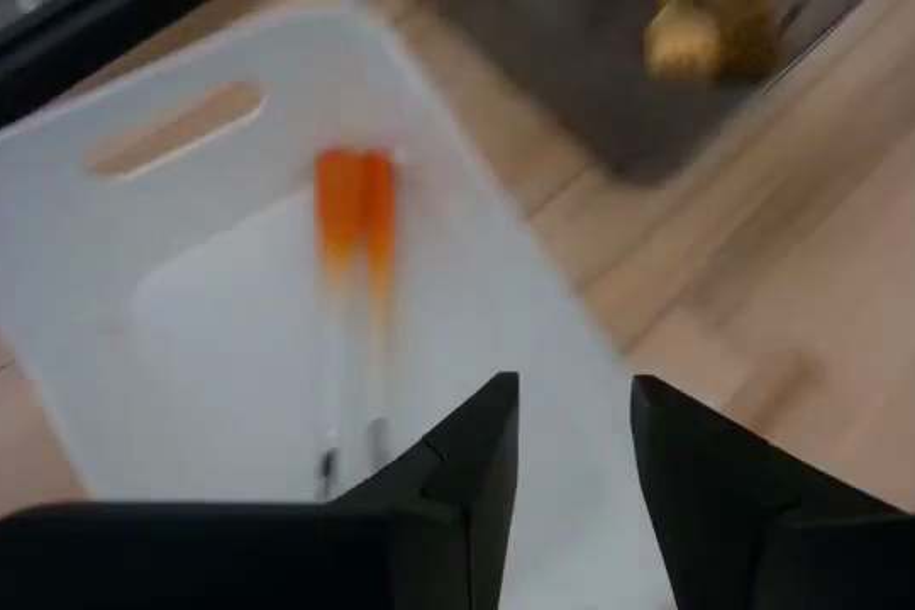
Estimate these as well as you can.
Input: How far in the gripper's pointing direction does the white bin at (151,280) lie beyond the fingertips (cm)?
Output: 10.8 centimeters.
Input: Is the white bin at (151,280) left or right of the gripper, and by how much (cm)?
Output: Left: 16.1 centimeters.
